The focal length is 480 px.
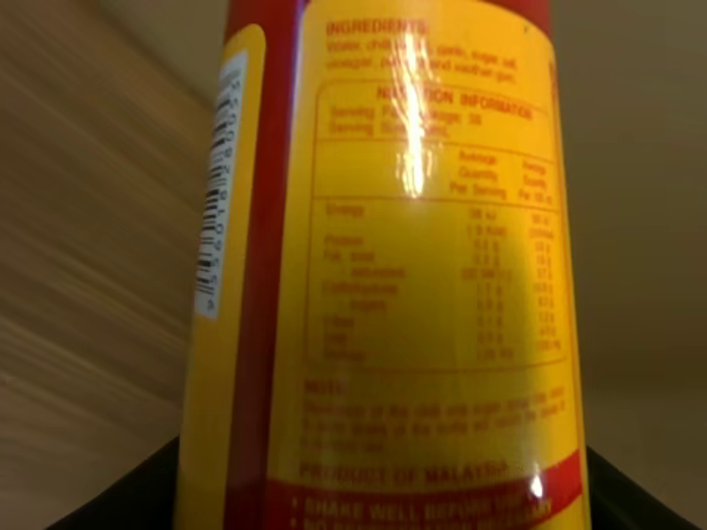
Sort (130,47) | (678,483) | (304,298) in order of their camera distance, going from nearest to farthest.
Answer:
(304,298) < (130,47) < (678,483)

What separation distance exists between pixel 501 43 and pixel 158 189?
0.16 metres

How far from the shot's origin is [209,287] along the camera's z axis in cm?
6.6

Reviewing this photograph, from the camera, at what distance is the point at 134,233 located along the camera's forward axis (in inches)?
7.30

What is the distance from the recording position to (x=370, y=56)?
61mm

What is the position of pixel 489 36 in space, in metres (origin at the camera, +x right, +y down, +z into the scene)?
(0.018, -0.031, 0.063)

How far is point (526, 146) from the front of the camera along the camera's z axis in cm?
6.3

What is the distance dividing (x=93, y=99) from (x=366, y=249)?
167mm

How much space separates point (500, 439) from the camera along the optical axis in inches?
2.16

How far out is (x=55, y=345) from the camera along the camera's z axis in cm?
15.9

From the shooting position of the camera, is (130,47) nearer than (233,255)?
No

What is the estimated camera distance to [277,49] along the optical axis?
0.06 meters

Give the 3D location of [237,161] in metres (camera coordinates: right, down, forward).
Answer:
(-0.015, -0.014, 0.065)

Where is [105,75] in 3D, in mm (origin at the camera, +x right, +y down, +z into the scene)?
(-93, -72, 184)

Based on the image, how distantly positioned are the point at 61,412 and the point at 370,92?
0.504 ft

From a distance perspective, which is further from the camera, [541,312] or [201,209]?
[201,209]

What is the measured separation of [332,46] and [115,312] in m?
0.15

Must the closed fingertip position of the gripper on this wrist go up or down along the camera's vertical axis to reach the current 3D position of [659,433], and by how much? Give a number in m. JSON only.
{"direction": "down", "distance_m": 0.109}

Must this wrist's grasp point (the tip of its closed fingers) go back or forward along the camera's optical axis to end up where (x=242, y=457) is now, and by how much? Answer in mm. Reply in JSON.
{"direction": "back", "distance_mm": 38}

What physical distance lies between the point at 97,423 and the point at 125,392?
0.043ft

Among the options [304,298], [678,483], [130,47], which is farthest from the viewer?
[678,483]

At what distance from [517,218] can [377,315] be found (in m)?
0.02

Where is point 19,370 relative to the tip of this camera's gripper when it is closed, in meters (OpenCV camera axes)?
(-0.107, -0.002, 0.056)

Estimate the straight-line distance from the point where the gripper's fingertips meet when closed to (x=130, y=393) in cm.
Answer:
11.8

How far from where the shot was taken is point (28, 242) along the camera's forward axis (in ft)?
0.52

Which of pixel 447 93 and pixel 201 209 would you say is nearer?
pixel 447 93

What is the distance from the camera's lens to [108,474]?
0.547ft
